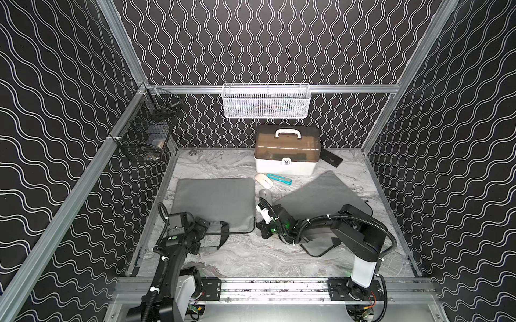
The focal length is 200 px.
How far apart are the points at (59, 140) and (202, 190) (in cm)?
57.0
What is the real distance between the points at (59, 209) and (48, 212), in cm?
2.3
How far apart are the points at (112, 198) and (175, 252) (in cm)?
38.7
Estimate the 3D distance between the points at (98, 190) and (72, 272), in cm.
25.1
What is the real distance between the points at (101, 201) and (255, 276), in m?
0.626
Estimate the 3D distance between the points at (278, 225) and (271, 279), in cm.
23.2
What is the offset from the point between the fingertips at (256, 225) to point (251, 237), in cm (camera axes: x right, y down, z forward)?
-2.1, 4.4, -2.6
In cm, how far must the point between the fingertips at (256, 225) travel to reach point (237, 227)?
8.7
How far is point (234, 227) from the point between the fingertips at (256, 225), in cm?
10.0
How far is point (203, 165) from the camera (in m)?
1.151
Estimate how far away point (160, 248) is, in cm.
58.3
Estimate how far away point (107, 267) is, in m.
0.726
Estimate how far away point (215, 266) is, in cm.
81.4
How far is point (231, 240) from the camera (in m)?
0.883
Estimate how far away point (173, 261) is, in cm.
53.1
